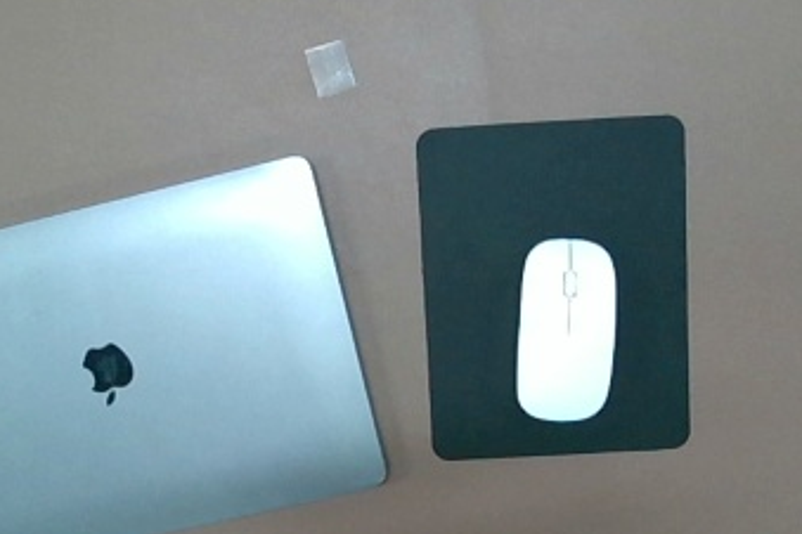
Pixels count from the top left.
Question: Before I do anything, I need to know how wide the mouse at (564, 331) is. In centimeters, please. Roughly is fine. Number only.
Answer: 6

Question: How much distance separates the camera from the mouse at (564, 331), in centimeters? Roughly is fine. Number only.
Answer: 57

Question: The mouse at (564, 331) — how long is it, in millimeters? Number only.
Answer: 113

